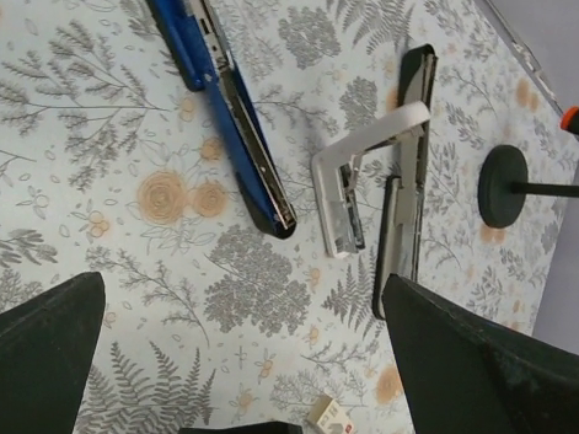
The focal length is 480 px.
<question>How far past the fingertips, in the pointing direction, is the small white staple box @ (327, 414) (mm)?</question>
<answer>about 81 millimetres</answer>
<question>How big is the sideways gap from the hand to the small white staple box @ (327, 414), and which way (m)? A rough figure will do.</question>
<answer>right: 0.08 metres</answer>
